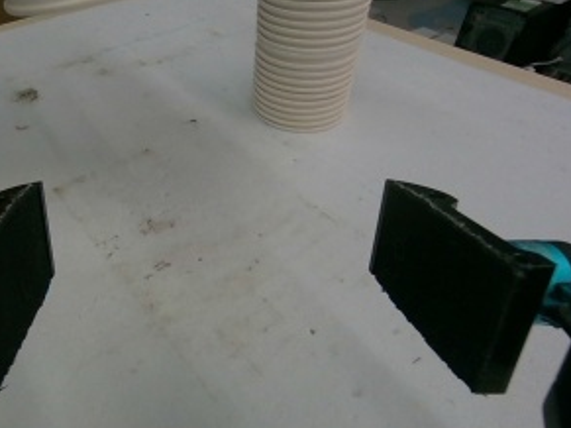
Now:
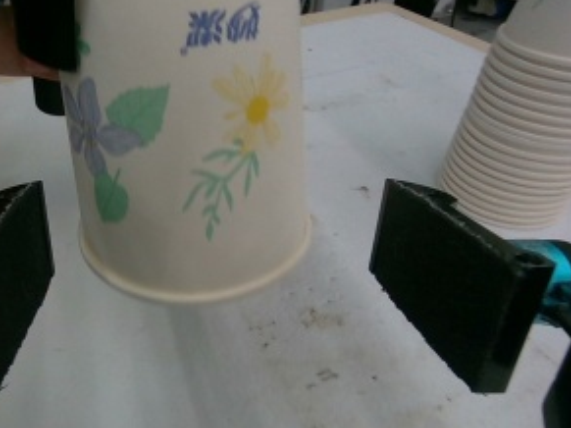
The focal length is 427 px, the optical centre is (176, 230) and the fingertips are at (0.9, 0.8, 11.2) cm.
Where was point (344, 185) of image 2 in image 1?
[176, 121]
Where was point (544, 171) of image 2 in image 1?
[319, 78]
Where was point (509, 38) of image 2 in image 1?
out of view
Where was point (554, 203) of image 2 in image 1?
[335, 104]
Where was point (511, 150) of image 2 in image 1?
[292, 65]
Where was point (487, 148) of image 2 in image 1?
[276, 68]
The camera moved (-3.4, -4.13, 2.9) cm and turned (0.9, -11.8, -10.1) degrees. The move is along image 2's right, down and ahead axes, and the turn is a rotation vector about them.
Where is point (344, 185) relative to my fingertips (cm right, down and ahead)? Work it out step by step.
Match in image 1: (176, 121)
Lens distortion: small
Without the rotation = (176, 121) rotated by (-0.9, 11.8, 10.1) degrees = (284, 135)
Disparity in x = 284 - 344 = -60 px
Pixels from centre = 284 - 176 = 108 px
Depth = (focal length * move right - pixels from centre * move ahead) / disparity = (427 * (-3.4) - 108 * 2.9) / (-60) = (-1451.8 - 313.2) / (-60) = -1765 / (-60) = 29.4 cm
Right of the camera = (x - centre x) * depth / focal length = (344 - 176) * 29.4 / 427 = 11.6 cm
Down from the camera = (y - centre y) * depth / focal length = (185 - 230) * 29.4 / 427 = -3.1 cm
From the fingertips = (right, down, depth) - fingertips = (11.6, -3.1, 29.4) - (0.9, 0.8, 11.2) = (10.7, -3.9, 18.2) cm
Between the fingers? no
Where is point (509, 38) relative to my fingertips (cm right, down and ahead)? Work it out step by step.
Match in image 1: out of view, so can't triangulate
Depth by eye ≈ 21.6 cm
Right of the camera ≈ 17.0 cm
Down from the camera ≈ -9.8 cm
From the fingertips = (right, down, depth) - fingertips = (17.0, -9.8, 21.6) - (0.9, 0.8, 11.2) = (16.1, -10.6, 10.4) cm
Between the fingers? no
